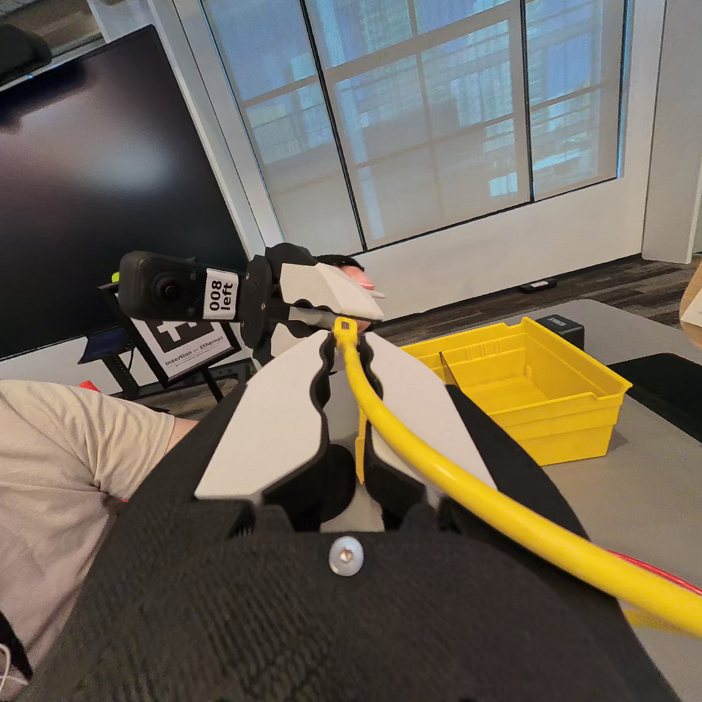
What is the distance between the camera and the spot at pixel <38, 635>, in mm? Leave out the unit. 280
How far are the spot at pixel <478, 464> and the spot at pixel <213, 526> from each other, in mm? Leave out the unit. 59
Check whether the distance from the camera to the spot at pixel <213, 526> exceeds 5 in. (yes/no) no
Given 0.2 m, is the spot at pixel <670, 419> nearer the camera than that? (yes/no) no
